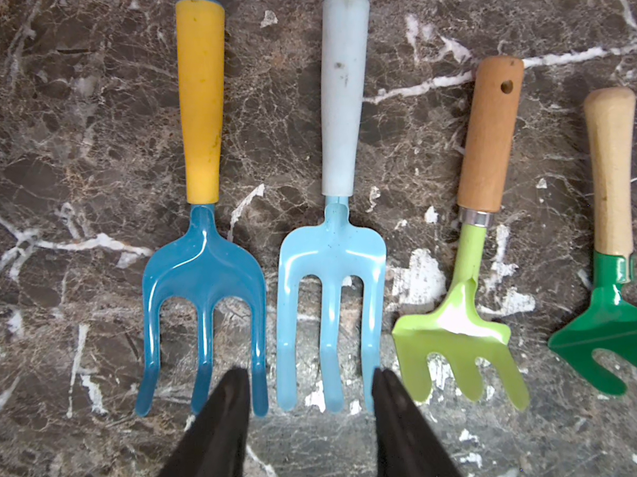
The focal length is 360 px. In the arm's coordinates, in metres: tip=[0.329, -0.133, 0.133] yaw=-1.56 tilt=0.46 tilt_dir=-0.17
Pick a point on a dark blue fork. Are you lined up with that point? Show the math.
Dark blue fork: pixel (205, 277)
Where the gripper would land: (292, 276)
Offset right in the picture ≈ -0.050 m
Offset up in the picture ≈ 0.001 m
Picture right, in the arm's axes = (cos(yaw), sin(yaw)) = (cos(-1.56), sin(-1.56)) = (0.011, -1.000)
Picture up, in the arm's axes = (-sin(yaw), cos(yaw)) = (1.000, 0.011)
Move = offset right * picture right + offset up * picture up = -0.050 * (0.011, -1.000) + 0.001 * (1.000, 0.011) = (0.000, 0.050) m
New position = tip + move = (0.329, -0.133) + (0.000, 0.050) = (0.329, -0.083) m
Length of the move = sqrt(0.000^2 + 0.050^2) = 0.050 m
Lined up (within 0.02 m)? 0.050 >= 0.02, so no
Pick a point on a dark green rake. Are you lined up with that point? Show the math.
Dark green rake: pixel (622, 338)
Where the gripper would land: (292, 276)
Offset right in the picture ≈ 0.200 m
Offset up in the picture ≈ -0.038 m
Picture right, in the arm's axes = (cos(yaw), sin(yaw)) = (cos(-1.56), sin(-1.56)) = (0.011, -1.000)
Picture up, in the arm's axes = (-sin(yaw), cos(yaw)) = (1.000, 0.011)
Move = offset right * picture right + offset up * picture up = 0.200 * (0.011, -1.000) + (-0.038) * (1.000, 0.011) = (-0.036, -0.200) m
New position = tip + move = (0.329, -0.133) + (-0.036, -0.200) = (0.293, -0.333) m
Length of the move = sqrt((-0.036)^2 + (-0.200)^2) = 0.203 m
Lined up (within 0.02 m)? 0.203 >= 0.02, so no
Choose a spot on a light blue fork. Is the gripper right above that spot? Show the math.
Light blue fork: pixel (332, 266)
Where the gripper would land: (292, 276)
Offset right in the picture ≈ 0.023 m
Offset up in the picture ≈ 0.005 m
Picture right, in the arm's axes = (cos(yaw), sin(yaw)) = (cos(-1.56), sin(-1.56)) = (0.011, -1.000)
Picture up, in the arm's axes = (-sin(yaw), cos(yaw)) = (1.000, 0.011)
Move = offset right * picture right + offset up * picture up = 0.023 * (0.011, -1.000) + 0.005 * (1.000, 0.011) = (0.005, -0.023) m
New position = tip + move = (0.329, -0.133) + (0.005, -0.023) = (0.334, -0.156) m
Length of the move = sqrt(0.005^2 + (-0.023)^2) = 0.024 m
Lined up (within 0.02 m)? 0.024 >= 0.02, so no
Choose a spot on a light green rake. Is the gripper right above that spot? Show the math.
Light green rake: pixel (457, 338)
Where the gripper would land: (292, 276)
Offset right in the picture ≈ 0.100 m
Offset up in the picture ≈ -0.038 m
Picture right, in the arm's axes = (cos(yaw), sin(yaw)) = (cos(-1.56), sin(-1.56)) = (0.011, -1.000)
Picture up, in the arm's axes = (-sin(yaw), cos(yaw)) = (1.000, 0.011)
Move = offset right * picture right + offset up * picture up = 0.100 * (0.011, -1.000) + (-0.038) * (1.000, 0.011) = (-0.037, -0.100) m
New position = tip + move = (0.329, -0.133) + (-0.037, -0.100) = (0.292, -0.233) m
Length of the move = sqrt((-0.037)^2 + (-0.100)^2) = 0.107 m
Lined up (within 0.02 m)? 0.107 >= 0.02, so no
